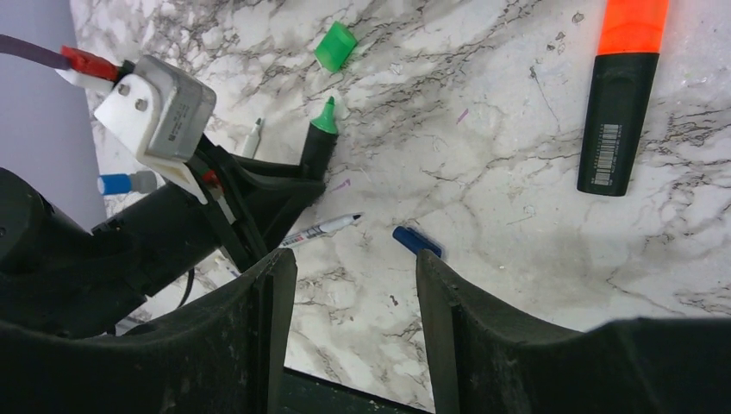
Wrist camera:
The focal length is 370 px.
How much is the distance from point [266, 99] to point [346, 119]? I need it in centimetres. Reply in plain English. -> Straight-line distance, point [266, 99] to point [346, 119]: 10.4 cm.
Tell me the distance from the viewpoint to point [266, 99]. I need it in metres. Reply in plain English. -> Relative to the camera, point [266, 99] sits at a depth of 0.369 m.
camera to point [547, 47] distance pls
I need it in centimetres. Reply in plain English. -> Point [547, 47] has a depth from the camera of 22.0 cm.
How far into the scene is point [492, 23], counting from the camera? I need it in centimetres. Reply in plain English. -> Relative to the camera, point [492, 23] sits at a depth of 23.6 cm.
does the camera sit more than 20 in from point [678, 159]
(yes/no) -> No.
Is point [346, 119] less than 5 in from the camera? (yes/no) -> No.
